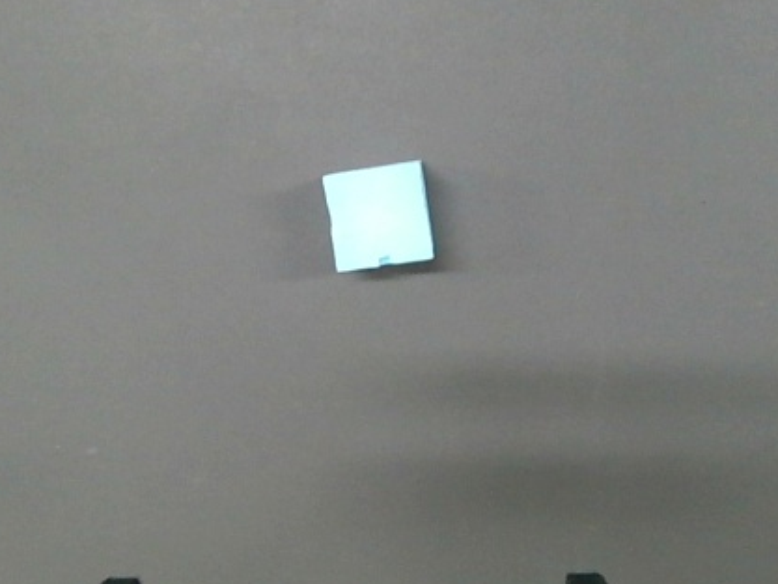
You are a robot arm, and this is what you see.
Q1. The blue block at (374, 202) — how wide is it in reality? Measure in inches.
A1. Measured across, the blue block at (374, 202) comes to 2.4 inches.

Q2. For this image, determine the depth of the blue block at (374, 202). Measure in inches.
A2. The estimated depth of the blue block at (374, 202) from the camera is 17.5 inches.

